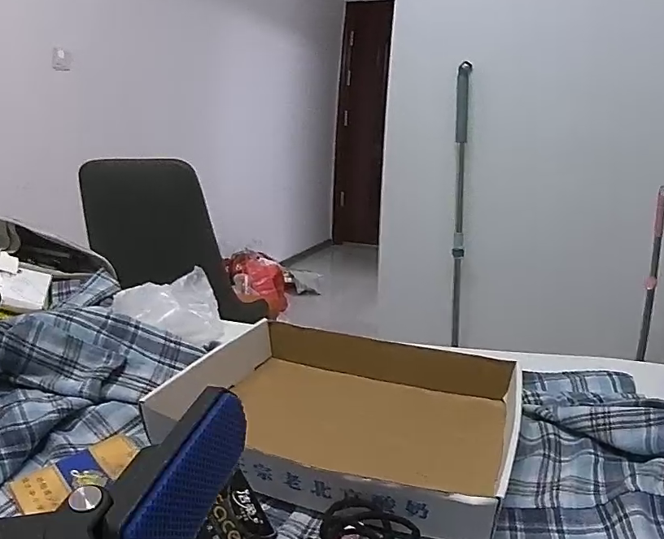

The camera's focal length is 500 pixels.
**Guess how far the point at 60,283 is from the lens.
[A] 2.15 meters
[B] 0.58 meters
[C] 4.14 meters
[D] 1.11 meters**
[B]

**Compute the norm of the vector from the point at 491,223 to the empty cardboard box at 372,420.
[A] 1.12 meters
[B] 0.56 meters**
[A]

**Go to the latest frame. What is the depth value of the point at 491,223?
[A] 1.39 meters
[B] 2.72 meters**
[A]

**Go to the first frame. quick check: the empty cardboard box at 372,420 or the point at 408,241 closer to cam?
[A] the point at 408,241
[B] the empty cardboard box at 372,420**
[B]

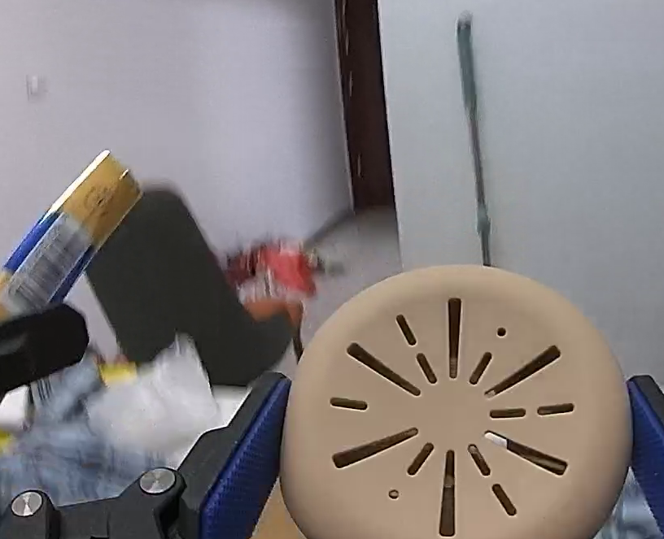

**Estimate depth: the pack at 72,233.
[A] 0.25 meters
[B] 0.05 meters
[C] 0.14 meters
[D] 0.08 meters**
[C]

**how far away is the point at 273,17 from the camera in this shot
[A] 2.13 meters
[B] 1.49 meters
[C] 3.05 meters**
[C]

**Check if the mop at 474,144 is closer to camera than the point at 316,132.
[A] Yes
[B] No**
[A]

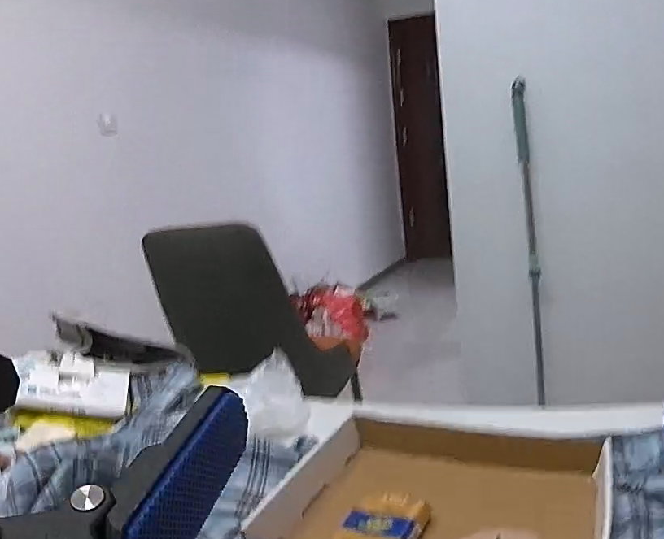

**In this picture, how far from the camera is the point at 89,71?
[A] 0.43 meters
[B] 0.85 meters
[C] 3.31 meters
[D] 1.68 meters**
[D]

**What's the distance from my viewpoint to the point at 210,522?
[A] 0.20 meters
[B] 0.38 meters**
[B]

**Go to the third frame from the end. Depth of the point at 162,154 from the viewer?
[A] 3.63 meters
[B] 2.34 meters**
[B]

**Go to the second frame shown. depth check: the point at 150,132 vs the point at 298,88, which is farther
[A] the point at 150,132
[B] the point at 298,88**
[B]

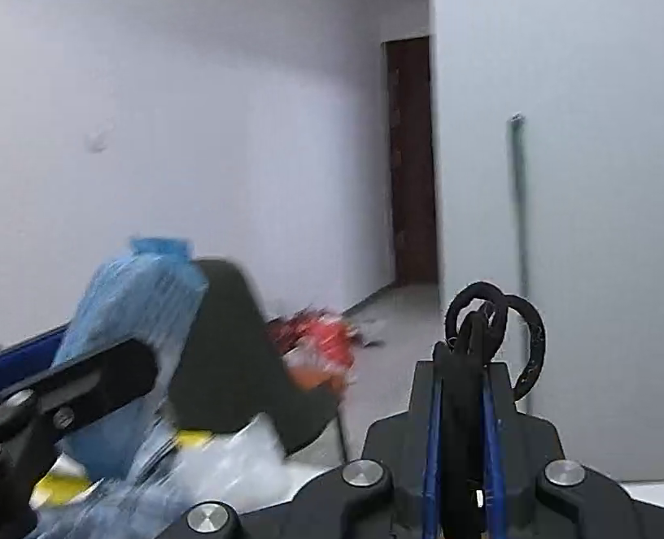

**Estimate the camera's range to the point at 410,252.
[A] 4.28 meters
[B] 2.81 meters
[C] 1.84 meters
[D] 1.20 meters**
[A]

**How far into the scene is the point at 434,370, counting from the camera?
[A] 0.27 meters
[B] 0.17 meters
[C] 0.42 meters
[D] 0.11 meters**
[D]

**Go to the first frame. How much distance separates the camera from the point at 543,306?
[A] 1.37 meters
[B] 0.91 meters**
[A]

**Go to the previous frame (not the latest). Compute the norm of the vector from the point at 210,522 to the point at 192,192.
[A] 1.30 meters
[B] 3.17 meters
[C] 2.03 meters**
[C]

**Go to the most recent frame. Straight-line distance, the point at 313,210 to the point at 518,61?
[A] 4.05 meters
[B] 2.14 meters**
[B]

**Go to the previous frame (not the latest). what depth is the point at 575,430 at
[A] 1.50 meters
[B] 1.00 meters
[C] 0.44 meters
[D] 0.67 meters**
[C]

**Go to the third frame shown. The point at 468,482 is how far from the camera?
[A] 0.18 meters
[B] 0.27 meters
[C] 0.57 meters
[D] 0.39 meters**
[D]

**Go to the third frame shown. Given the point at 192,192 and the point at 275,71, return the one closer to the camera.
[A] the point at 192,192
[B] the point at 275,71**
[A]

